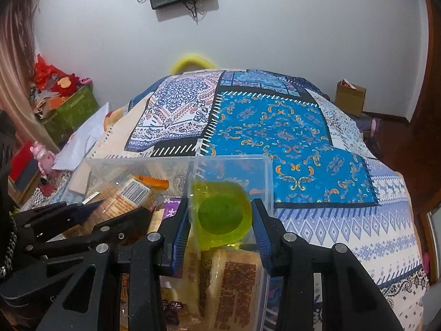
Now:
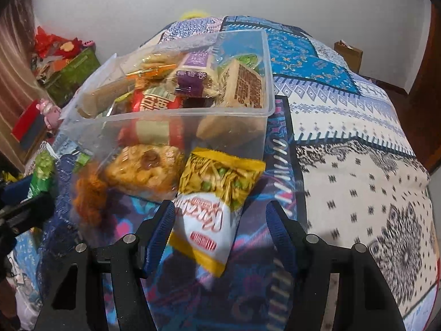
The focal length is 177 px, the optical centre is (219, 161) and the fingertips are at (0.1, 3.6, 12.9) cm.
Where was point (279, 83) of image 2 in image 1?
[283, 220]
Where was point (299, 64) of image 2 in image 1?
[311, 174]
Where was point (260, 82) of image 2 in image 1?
[254, 271]
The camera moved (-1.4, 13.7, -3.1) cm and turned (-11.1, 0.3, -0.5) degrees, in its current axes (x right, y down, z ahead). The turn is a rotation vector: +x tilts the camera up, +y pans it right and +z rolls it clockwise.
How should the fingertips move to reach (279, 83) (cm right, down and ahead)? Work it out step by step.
In image 1: (283, 220)
Lens distortion: too large to triangulate
Depth ≈ 21.6 cm
Right of the camera ≈ 8.3 cm
Down from the camera ≈ -10.7 cm
From the fingertips = (right, down, depth) - fingertips = (8.3, -10.7, 21.6) - (0.1, 3.6, 12.9) = (8.2, -14.3, 8.7) cm
Is that point where the fingertips would close? no
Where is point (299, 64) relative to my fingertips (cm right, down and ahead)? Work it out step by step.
In image 1: (311, 174)
Lens distortion: too large to triangulate
Depth ≈ 23.8 cm
Right of the camera ≈ 13.2 cm
Down from the camera ≈ -16.0 cm
From the fingertips = (right, down, depth) - fingertips = (13.2, -16.0, 23.8) - (0.1, 3.6, 12.9) = (13.1, -19.6, 10.9) cm
Is that point where the fingertips would close? no
